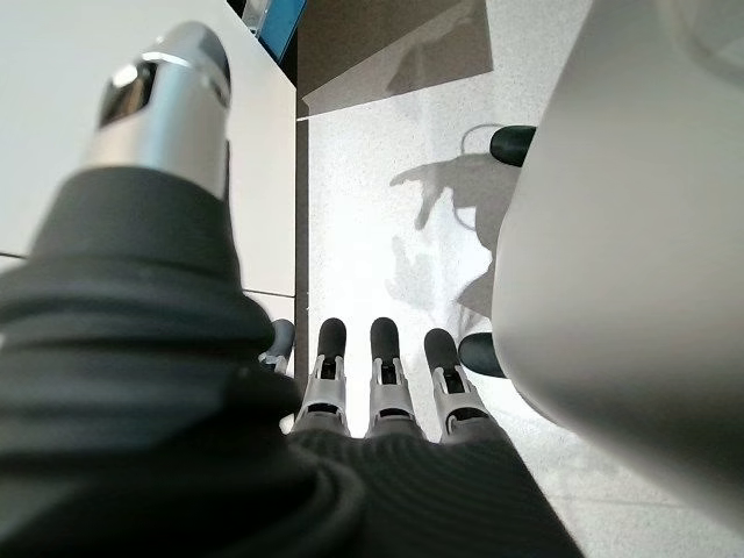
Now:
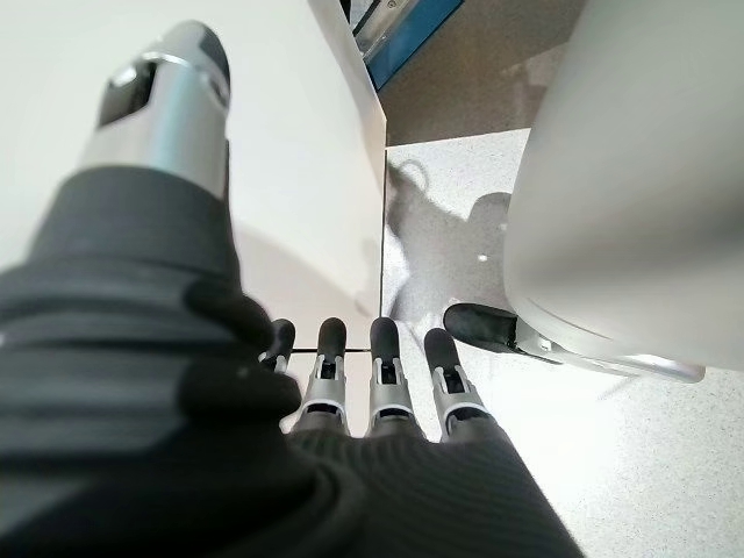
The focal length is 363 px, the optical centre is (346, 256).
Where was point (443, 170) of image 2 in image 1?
[356, 133]
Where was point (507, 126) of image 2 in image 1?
[410, 87]
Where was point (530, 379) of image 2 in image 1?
[432, 311]
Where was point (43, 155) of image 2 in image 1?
out of view
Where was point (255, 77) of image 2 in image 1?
[92, 50]
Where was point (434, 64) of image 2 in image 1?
[345, 33]
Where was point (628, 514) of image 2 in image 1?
[514, 415]
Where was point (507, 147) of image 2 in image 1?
[410, 106]
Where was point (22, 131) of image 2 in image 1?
out of view
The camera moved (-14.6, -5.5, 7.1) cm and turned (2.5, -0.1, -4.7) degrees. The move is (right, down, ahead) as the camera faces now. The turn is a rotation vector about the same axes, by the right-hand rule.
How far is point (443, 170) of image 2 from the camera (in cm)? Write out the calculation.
Match in image 1: (356, 133)
Lens distortion: small
Without the rotation = (356, 133) rotated by (-2.5, 0.1, 4.7) degrees = (366, 152)
Disparity in x = 366 - 443 = -77 px
Pixels from centre = 366 - 346 = 20 px
Depth = (focal length * move right - pixels from centre * move ahead) / disparity = (363 * (-14.6) - 20 * 7.1) / (-77) = (-5299.8 - 142) / (-77) = -5441.8 / (-77) = 70.7 cm
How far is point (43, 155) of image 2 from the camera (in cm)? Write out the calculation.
Match in image 1: out of view, so can't triangulate
Estimated depth: about 14.6 cm
